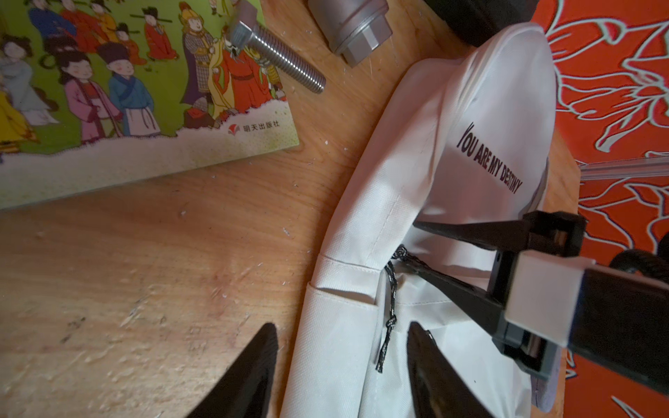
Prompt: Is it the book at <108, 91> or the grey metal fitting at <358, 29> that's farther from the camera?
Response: the grey metal fitting

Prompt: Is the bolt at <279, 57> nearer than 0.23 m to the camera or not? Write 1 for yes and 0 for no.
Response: 1

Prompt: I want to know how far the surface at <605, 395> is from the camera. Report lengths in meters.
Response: roughly 0.542 m

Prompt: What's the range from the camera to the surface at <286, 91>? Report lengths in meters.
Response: roughly 0.165 m

